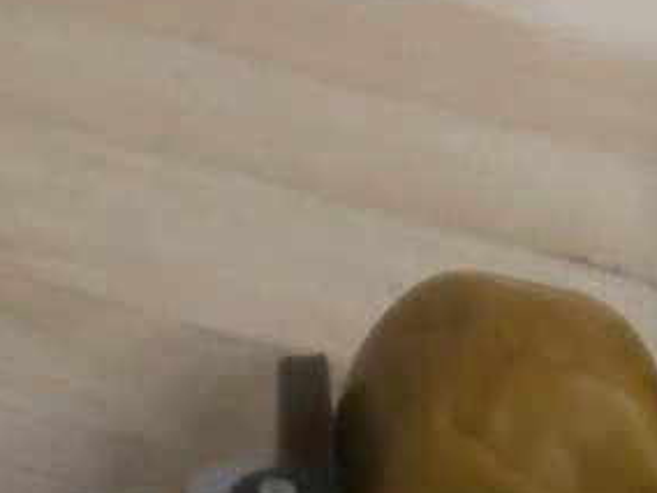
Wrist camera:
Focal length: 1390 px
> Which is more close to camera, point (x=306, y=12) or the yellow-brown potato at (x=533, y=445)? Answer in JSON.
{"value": "yellow-brown potato at (x=533, y=445)"}
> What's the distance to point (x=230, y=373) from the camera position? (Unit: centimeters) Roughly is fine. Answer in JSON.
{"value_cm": 26}
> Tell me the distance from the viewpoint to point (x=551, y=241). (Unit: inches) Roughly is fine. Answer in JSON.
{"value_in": 11}
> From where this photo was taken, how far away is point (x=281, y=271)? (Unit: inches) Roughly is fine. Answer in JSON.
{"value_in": 11}
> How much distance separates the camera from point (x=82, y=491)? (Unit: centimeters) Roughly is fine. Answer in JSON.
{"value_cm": 25}
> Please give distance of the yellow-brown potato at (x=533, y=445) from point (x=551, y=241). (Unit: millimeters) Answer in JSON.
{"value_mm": 125}
